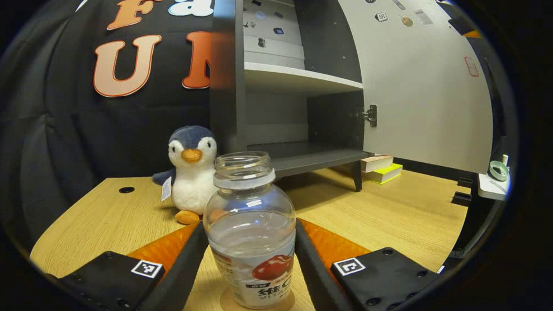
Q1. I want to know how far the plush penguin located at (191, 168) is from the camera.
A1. From where the picture was taken, the plush penguin located at (191, 168) is about 32.8 cm away.

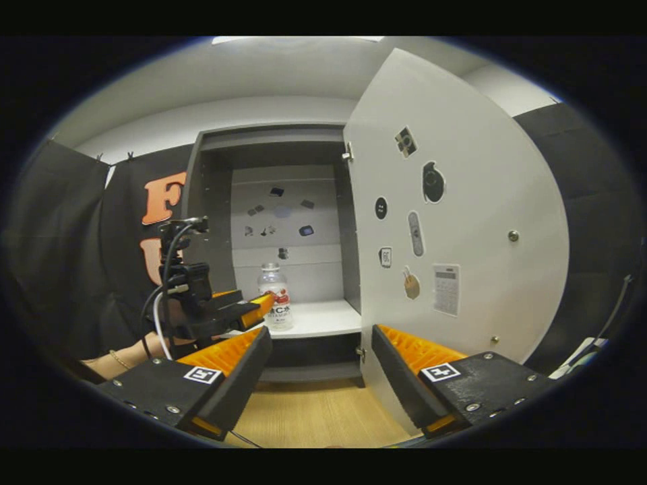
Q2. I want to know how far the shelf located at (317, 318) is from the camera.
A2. From where the picture was taken, the shelf located at (317, 318) is about 57.9 cm away.

